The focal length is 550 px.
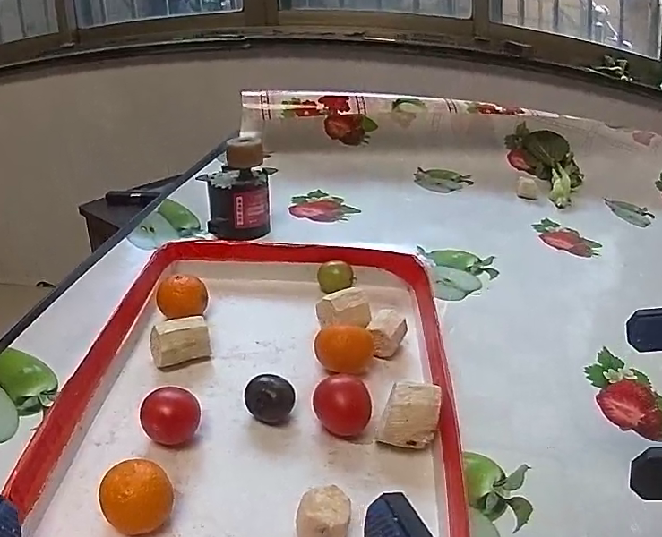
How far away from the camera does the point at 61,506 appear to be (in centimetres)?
22.6

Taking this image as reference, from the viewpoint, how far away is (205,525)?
22.8 cm

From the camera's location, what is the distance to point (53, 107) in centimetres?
156.2

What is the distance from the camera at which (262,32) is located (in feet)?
4.80

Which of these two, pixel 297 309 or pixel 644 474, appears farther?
pixel 297 309

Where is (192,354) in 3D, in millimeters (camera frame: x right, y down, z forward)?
(-86, 54, 333)

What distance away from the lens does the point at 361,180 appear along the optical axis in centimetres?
67.5

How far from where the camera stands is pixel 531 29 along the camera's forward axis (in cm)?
141.4

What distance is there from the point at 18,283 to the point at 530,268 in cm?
197.7

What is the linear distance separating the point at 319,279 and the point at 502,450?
0.635 ft

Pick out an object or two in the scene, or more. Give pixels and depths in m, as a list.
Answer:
- small green fruit (336, 276): 0.416 m
- shallow red-rimmed white tray (76, 395): 0.272 m
- dark purple plum (270, 399): 0.287 m

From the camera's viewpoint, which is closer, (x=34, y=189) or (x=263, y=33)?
(x=263, y=33)

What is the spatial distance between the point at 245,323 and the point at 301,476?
0.14 m

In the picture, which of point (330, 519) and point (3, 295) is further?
point (3, 295)

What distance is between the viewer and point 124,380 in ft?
1.04

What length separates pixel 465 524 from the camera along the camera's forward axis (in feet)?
0.69

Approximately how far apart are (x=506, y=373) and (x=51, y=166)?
1715 millimetres

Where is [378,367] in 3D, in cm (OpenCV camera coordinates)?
(3.1, 6.1, 34.7)
